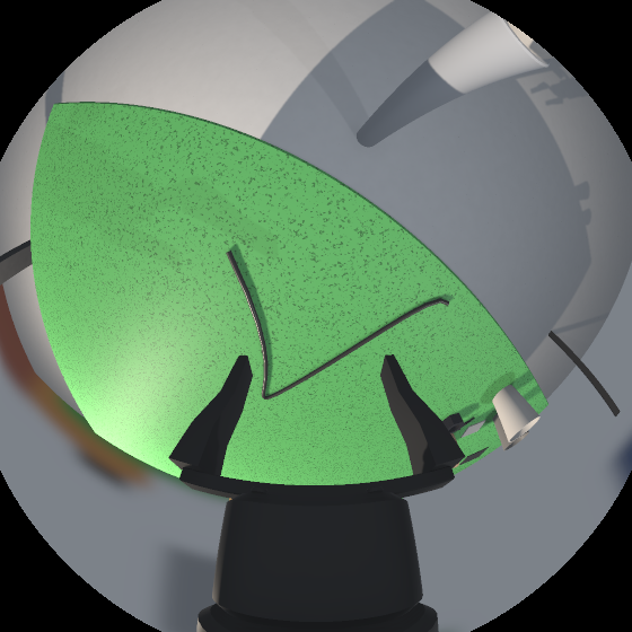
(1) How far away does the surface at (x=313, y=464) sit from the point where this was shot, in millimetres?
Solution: 375 mm
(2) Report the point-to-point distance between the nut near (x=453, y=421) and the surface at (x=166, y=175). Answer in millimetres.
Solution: 486 mm
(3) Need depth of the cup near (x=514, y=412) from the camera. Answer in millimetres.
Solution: 237 mm
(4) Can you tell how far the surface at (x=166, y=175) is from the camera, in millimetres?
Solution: 118 mm
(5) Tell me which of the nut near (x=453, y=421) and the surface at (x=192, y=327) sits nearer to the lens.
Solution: the surface at (x=192, y=327)
